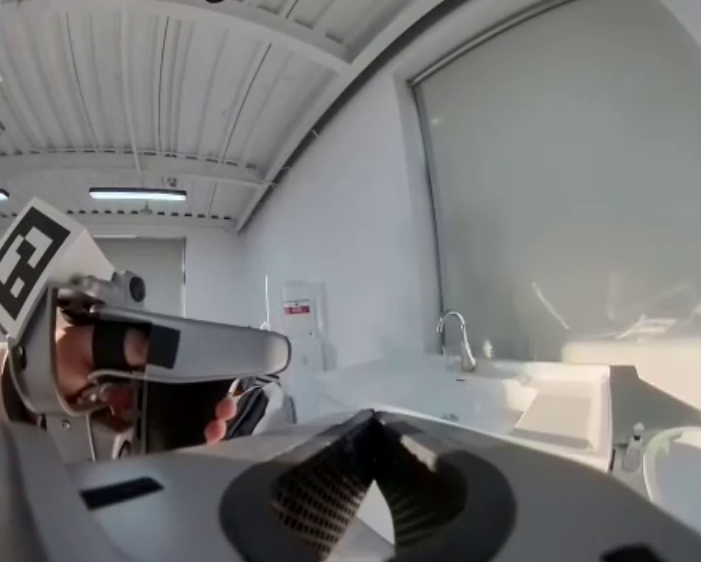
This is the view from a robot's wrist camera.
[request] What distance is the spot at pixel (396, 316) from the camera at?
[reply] around 1.2 m
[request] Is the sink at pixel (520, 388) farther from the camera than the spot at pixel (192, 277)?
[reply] no
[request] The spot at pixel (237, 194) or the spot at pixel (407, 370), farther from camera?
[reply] the spot at pixel (237, 194)
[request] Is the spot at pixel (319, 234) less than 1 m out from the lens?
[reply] no
